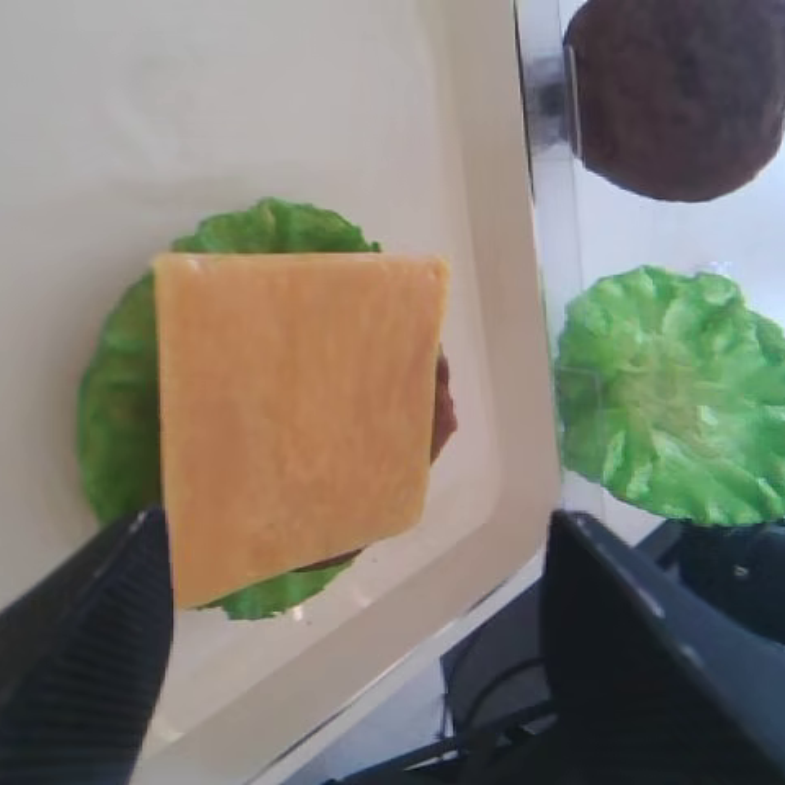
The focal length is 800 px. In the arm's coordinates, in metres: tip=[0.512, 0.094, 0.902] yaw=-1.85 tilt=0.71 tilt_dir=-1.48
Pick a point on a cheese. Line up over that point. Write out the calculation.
Cheese: at (298, 355)
Spot straight below the gripper: (90, 426)
Offset right in the image ≈ 0.041 m
Offset up in the image ≈ 0.018 m
Image right, in the arm's axes = (cos(yaw), sin(yaw)) = (cos(-1.85), sin(-1.85)) = (-0.276, -0.961)
Image up, in the arm's axes = (-sin(yaw), cos(yaw)) = (0.961, -0.276)
Move = offset right × image right + offset up × image up = 0.041 × (-0.276, -0.961) + 0.018 × (0.961, -0.276) = (0.006, -0.044) m
Target = tip + move = (0.512, 0.094) + (0.006, -0.044) = (0.518, 0.050) m
Length of the move = √(0.006² + (-0.044)²) = 0.044 m
Lined up to begin with (within 0.02 m)? 0.044 ≥ 0.02, so no
